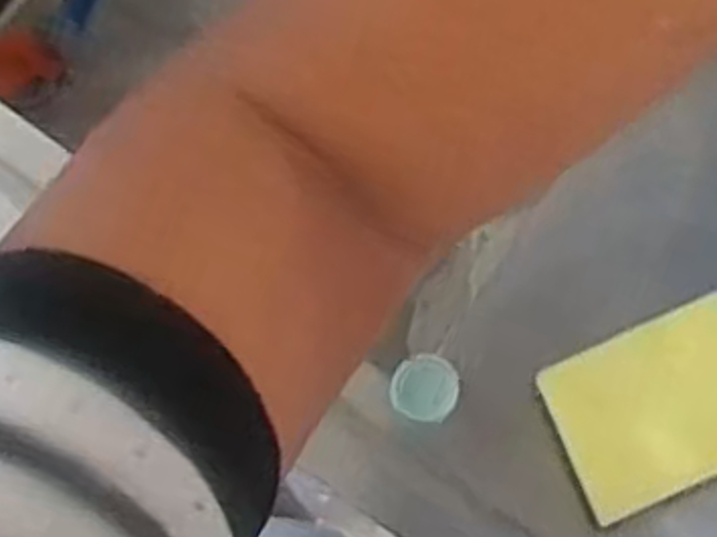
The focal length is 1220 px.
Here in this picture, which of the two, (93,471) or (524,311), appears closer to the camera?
(93,471)

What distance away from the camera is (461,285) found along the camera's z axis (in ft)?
1.932

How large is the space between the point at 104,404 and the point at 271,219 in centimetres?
5.1

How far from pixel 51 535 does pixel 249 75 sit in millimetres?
99

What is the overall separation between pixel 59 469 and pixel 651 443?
0.389 metres

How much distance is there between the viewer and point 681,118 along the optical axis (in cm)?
56.6

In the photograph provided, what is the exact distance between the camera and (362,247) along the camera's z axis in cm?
27.2

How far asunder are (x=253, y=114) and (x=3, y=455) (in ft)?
0.275

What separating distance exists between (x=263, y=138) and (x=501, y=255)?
34.6 cm

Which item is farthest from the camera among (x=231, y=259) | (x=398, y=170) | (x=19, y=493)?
(x=398, y=170)

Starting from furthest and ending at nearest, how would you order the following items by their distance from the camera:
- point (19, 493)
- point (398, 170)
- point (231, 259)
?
point (398, 170)
point (231, 259)
point (19, 493)

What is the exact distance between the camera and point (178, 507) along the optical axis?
0.222 metres

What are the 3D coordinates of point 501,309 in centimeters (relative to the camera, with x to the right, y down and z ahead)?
(6.9, 2.0, 58.8)

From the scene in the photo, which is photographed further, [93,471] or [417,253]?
[417,253]

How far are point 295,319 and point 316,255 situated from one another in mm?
14

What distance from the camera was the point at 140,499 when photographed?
218 millimetres

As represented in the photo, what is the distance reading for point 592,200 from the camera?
22.59 inches

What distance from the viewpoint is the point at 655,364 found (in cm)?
55.2

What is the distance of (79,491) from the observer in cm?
21.2

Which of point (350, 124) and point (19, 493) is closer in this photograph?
point (19, 493)

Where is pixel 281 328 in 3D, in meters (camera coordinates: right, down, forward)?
(-0.015, 0.012, 0.251)

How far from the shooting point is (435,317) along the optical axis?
0.593 m

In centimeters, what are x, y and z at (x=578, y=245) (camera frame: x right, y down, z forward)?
(10.6, -1.1, 58.3)
